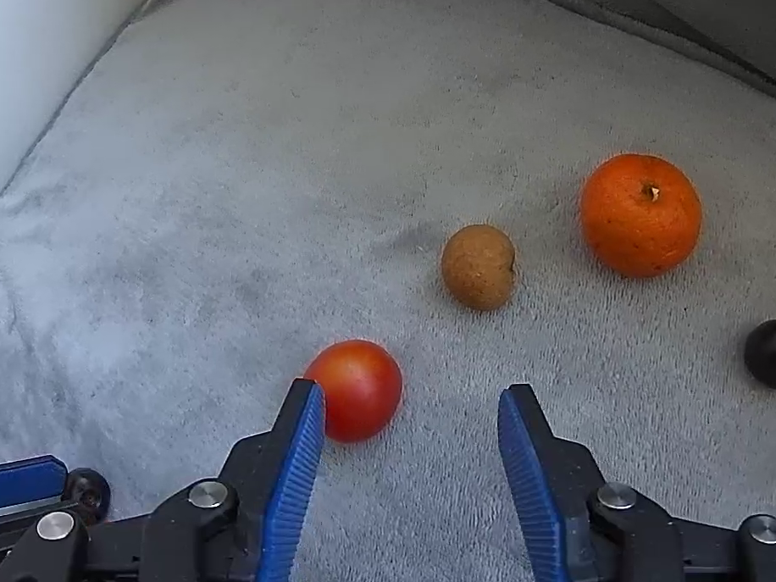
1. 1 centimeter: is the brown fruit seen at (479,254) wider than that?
Yes.
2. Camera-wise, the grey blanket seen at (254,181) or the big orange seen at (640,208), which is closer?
big orange
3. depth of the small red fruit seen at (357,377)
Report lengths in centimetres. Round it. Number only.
15
